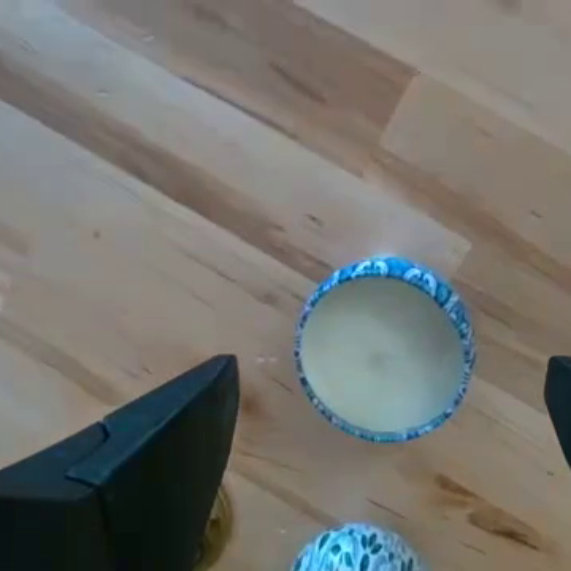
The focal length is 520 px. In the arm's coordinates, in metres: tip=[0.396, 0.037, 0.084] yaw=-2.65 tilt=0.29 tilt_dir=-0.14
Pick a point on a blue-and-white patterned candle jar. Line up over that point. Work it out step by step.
Blue-and-white patterned candle jar: at (384, 335)
Spot straight below the gripper: (431, 309)
Offset right in the image ≈ -0.015 m
Offset up in the image ≈ -0.010 m
Image right, in the arm's axes = (cos(yaw), sin(yaw)) = (cos(-2.65), sin(-2.65)) = (-0.882, -0.472)
Image up, in the arm's axes = (-sin(yaw), cos(yaw)) = (0.472, -0.882)
Move = offset right × image right + offset up × image up = -0.015 × (-0.882, -0.472) + (-0.010) × (0.472, -0.882) = (0.009, 0.016) m
Goal = tip + move = (0.396, 0.037) + (0.009, 0.016) = (0.405, 0.053) m
Distance to move = √(0.009² + 0.016²) = 0.018 m
Lined up to begin with (within 0.02 m)? 0.018 < 0.02, so yes
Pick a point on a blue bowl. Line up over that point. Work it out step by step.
Blue bowl: at (378, 268)
Spot straight below the gripper: (431, 309)
Offset right in the image ≈ -0.018 m
Offset up in the image ≈ 0.013 m
Image right, in the arm's axes = (cos(yaw), sin(yaw)) = (cos(-2.65), sin(-2.65)) = (-0.882, -0.472)
Image up, in the arm's axes = (-sin(yaw), cos(yaw)) = (0.472, -0.882)
Move = offset right × image right + offset up × image up = -0.018 × (-0.882, -0.472) + 0.013 × (0.472, -0.882) = (0.022, -0.003) m
Goal = tip + move = (0.396, 0.037) + (0.022, -0.003) = (0.418, 0.034) m
Distance to move = √(0.022² + (-0.003)²) = 0.022 m
Lined up to begin with (within 0.02 m)? 0.022 ≥ 0.02, so no
